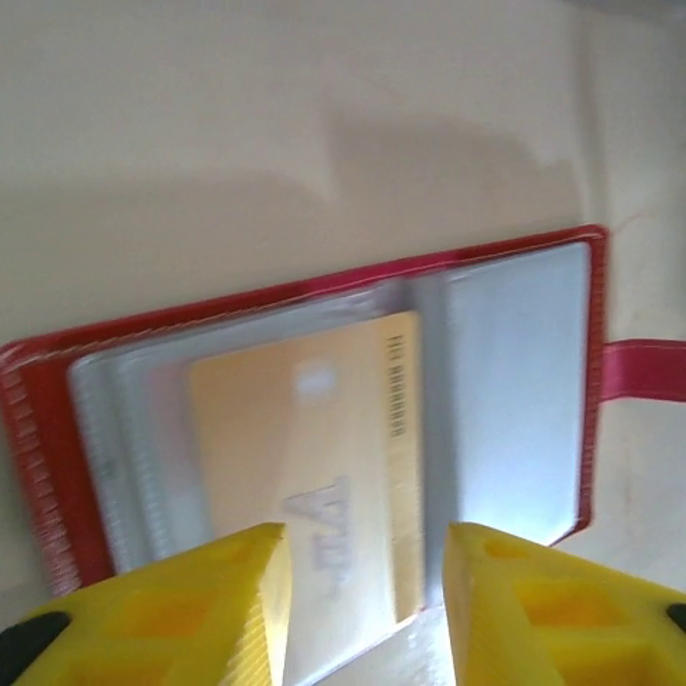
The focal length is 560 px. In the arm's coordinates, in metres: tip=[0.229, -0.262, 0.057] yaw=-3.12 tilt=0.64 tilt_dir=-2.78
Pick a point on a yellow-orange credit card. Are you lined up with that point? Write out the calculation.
Yellow-orange credit card: at (313, 443)
Where the gripper would land if it went straight down: (278, 476)
Error right in the picture ~ 0.009 m
Error up in the picture ~ 0.005 m
Picture right, in the arm's axes = (cos(yaw), sin(yaw)) = (cos(-3.12), sin(-3.12)) = (-1.000, -0.022)
Picture up, in the arm's axes = (-sin(yaw), cos(yaw)) = (0.022, -1.000)
Move = error right * picture right + error up * picture up = 0.009 * (-1.000, -0.022) + 0.005 * (0.022, -1.000) = (-0.009, -0.005) m
Goal = tip + move = (0.229, -0.262) + (-0.009, -0.005) = (0.220, -0.267) m
Length of the move = sqrt((-0.009)**2 + (-0.005)**2) = 0.010 m
Lined up (within 0.02 m)? 0.010 < 0.02, so yes
